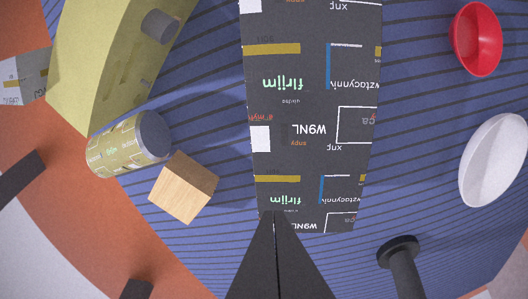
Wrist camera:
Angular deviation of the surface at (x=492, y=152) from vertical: 88°
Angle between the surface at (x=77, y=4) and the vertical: 90°
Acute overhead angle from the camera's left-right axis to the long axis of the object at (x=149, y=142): 19°
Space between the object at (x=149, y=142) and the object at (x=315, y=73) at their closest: 12 cm
